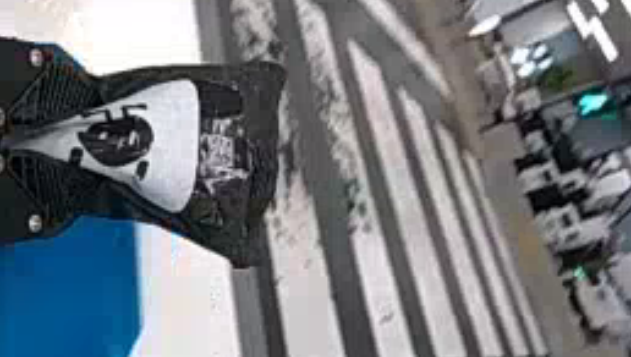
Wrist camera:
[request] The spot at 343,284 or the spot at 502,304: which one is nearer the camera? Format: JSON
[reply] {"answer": "spot at 343,284"}
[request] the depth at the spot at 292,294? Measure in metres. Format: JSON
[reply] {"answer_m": 1.98}
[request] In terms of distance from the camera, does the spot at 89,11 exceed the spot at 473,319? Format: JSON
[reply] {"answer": false}
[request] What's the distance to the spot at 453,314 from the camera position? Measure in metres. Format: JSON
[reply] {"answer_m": 3.52}
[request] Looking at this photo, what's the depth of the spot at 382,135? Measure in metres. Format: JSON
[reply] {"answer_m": 3.65}
